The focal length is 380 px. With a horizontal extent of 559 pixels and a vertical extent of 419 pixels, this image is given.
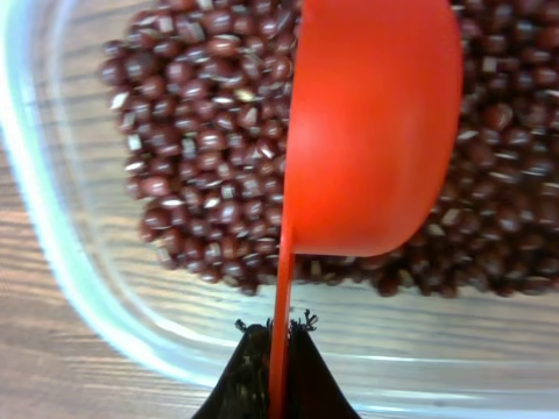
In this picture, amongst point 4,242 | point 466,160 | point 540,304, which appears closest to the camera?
point 466,160

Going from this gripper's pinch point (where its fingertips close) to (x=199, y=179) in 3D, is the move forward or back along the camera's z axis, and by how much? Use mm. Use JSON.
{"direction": "forward", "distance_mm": 22}

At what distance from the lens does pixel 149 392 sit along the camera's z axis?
8.62 inches

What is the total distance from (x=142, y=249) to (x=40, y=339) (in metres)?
0.10

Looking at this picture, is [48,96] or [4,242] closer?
[48,96]

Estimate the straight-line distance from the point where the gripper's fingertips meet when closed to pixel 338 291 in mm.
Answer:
78

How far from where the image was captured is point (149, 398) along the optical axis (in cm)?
22.1

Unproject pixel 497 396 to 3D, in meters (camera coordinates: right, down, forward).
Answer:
(0.101, 0.086, 0.171)

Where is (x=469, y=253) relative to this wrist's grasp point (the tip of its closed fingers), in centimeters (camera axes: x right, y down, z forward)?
(5.4, -2.2, 1.4)

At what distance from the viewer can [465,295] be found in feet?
0.51

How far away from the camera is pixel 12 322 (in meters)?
0.22

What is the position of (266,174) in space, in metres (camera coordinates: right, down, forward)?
(-0.004, -0.011, 0.113)

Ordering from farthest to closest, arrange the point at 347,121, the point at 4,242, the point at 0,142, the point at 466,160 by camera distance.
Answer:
the point at 4,242 > the point at 0,142 > the point at 466,160 > the point at 347,121

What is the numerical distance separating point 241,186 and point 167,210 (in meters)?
0.02

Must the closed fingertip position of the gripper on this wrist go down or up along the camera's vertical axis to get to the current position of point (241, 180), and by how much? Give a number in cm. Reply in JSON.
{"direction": "up", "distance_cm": 4.3}

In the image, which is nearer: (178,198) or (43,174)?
(178,198)

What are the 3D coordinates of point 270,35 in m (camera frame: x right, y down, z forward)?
(-0.002, -0.048, 0.103)

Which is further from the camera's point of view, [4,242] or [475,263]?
[4,242]

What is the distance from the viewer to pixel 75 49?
15.2cm

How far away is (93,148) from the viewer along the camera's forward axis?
0.548ft

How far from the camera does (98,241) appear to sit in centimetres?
18.6

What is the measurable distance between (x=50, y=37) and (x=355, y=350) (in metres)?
0.19

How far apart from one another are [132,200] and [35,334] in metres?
0.12

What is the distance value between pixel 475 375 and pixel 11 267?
241mm

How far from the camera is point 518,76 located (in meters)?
0.10

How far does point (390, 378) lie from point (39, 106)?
0.20 metres

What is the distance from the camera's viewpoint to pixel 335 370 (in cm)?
18.5
